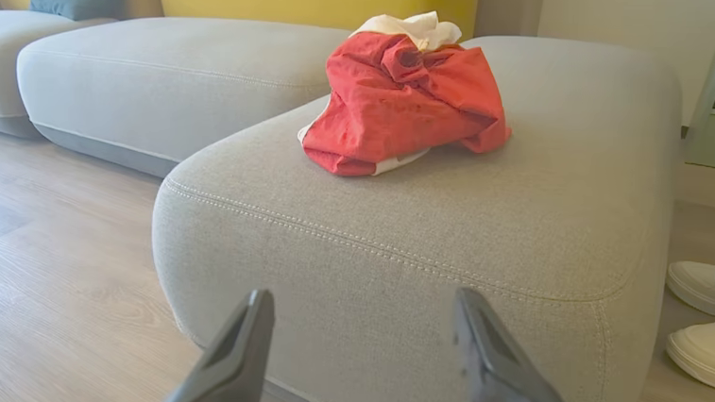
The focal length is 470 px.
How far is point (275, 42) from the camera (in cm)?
107.2
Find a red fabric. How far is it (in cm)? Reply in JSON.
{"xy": [415, 99], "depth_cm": 46.1}
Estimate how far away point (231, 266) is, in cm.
51.1
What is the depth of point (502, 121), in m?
0.49
